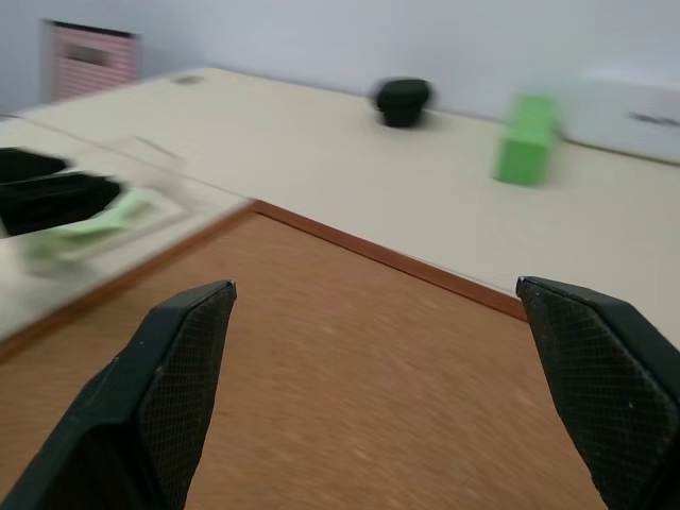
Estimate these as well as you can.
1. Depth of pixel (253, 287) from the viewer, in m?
0.302 m
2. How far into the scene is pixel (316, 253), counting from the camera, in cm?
33.6 cm
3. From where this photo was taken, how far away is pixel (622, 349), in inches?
2.6 in
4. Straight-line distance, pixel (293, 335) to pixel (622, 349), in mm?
212 mm
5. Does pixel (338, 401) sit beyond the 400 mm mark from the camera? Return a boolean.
false
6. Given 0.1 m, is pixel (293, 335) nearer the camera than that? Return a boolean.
false
